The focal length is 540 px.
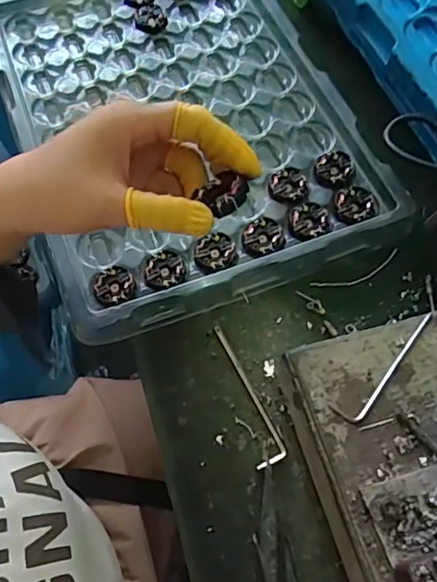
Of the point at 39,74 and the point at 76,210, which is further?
the point at 39,74

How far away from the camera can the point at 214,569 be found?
1.093ft

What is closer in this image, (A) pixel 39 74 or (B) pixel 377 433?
(B) pixel 377 433

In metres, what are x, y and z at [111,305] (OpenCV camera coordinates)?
(-0.077, 0.010, 0.383)

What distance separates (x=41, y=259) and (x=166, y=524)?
0.36 m

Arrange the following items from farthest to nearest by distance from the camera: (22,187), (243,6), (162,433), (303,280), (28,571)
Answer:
(243,6)
(303,280)
(162,433)
(22,187)
(28,571)

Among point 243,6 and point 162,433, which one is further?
point 243,6

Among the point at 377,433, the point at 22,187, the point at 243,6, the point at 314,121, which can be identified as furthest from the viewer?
the point at 243,6

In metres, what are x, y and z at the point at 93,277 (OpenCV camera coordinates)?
(-0.095, -0.010, 0.401)

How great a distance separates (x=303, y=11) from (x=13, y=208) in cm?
39.8

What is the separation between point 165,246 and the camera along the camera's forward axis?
41.4cm

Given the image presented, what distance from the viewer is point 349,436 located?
1.045ft

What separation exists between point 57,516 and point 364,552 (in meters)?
0.16

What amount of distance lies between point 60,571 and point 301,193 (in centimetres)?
31.2

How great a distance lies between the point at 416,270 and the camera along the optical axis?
16.60 inches

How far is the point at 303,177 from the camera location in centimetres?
44.3

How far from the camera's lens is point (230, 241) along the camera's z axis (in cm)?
41.4

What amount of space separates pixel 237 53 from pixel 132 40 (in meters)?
0.10

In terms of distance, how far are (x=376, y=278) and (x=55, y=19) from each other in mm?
404

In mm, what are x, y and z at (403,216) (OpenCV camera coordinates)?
(136, -56, 415)

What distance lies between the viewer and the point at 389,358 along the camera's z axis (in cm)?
33.9

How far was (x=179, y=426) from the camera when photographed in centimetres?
36.5

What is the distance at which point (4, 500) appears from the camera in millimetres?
241
